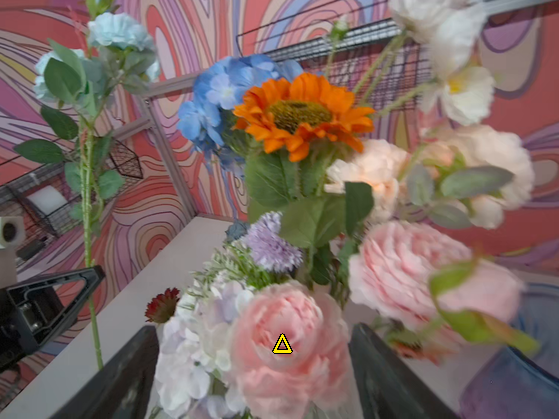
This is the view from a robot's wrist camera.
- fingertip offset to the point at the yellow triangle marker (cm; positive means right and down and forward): 1.8, 5.0, 3.1
